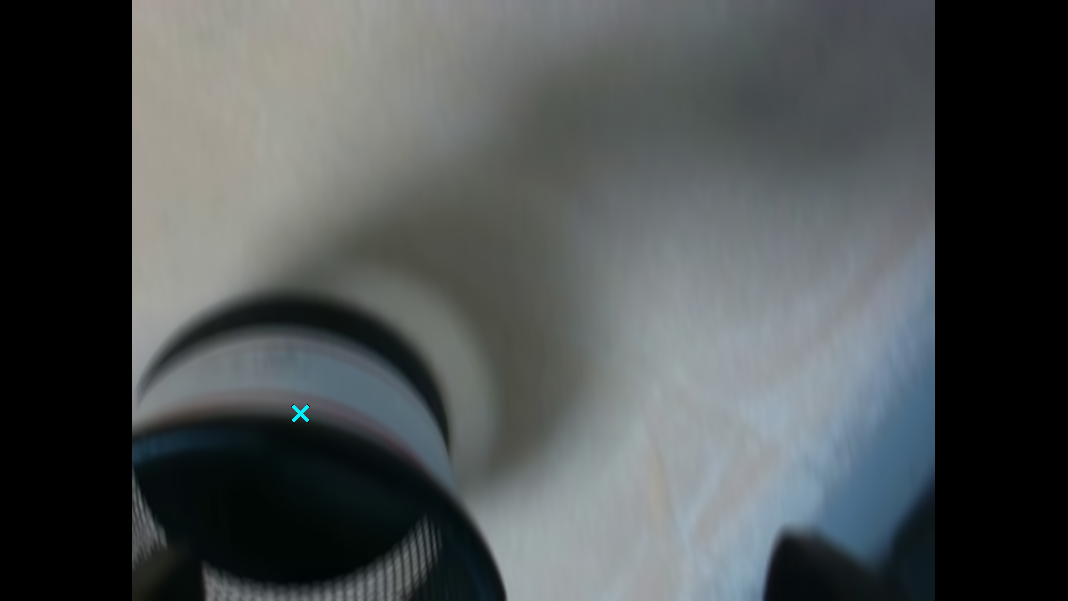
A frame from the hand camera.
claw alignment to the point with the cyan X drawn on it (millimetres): 31 to the left and 14 up
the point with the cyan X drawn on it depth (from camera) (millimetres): 142
